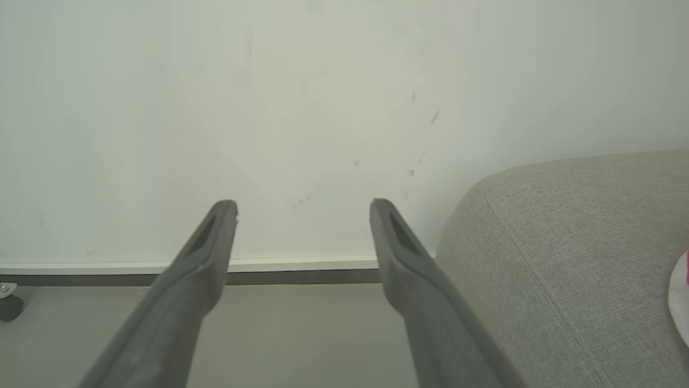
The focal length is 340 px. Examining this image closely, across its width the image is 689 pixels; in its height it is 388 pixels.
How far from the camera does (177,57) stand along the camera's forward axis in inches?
18.41

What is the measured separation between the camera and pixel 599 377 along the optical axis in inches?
8.34

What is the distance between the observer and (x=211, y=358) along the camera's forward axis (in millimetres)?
566

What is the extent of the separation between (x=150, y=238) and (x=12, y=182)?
0.291 m

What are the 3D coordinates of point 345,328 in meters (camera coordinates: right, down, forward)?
(0.001, 0.241, 0.600)

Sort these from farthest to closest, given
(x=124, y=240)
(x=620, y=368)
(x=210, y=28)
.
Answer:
(x=124, y=240)
(x=210, y=28)
(x=620, y=368)

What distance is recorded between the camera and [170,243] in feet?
2.148

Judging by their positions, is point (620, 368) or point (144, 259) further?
point (144, 259)

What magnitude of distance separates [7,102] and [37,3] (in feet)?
0.637

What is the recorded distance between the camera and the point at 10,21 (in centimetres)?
43.9

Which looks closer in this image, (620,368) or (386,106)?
(620,368)

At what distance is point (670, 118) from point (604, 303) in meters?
0.426

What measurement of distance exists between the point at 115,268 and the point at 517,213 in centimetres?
77.2

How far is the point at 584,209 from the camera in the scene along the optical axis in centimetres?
31.1

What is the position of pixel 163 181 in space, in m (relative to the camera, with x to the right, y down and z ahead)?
(-0.326, -0.023, 0.578)

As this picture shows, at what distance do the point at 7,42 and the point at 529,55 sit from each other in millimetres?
764

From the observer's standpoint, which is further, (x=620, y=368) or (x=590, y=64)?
(x=590, y=64)

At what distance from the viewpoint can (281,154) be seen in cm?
54.5

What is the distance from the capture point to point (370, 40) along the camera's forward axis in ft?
1.490

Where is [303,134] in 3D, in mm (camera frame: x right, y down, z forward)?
(-66, -94, 525)

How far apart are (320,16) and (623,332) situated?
17.46 inches

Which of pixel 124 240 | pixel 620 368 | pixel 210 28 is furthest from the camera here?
pixel 124 240

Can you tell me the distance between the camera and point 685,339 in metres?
0.201
